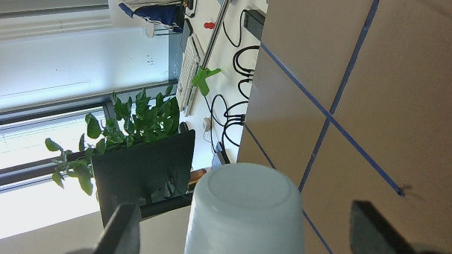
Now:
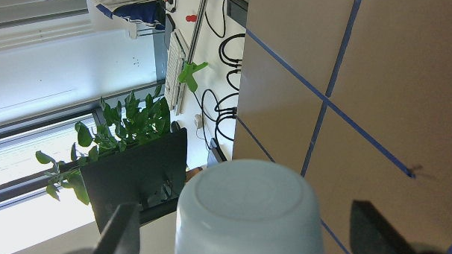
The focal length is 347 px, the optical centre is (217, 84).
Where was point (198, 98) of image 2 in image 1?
[208, 102]
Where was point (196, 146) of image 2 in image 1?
[202, 148]
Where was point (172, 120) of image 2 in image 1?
[181, 120]
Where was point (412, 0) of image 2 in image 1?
[413, 34]
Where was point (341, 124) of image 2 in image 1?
[341, 141]
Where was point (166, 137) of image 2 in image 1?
[174, 137]
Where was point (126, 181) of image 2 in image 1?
[133, 175]
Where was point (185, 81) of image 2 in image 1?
[197, 85]
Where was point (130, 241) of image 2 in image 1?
on the gripper
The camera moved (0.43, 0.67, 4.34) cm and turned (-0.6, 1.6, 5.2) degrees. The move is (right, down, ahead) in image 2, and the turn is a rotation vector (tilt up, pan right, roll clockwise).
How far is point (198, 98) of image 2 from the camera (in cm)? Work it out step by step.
Same point in image 1: (208, 102)
Lens distortion: small
With the camera's turn undone = (208, 102) rotated by (0.6, -1.6, -5.2) degrees = (200, 100)
Parallax in x = 200 - 198 = 2 px, too small to triangulate
Depth ≈ 127.2 cm
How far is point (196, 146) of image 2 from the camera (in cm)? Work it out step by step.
Same point in image 1: (202, 148)
Lens distortion: small
With the camera's turn undone = (202, 148) rotated by (0.6, -1.6, -5.2) degrees = (198, 146)
Parallax in x = 198 - 196 = 2 px, too small to triangulate
Depth ≈ 142.5 cm
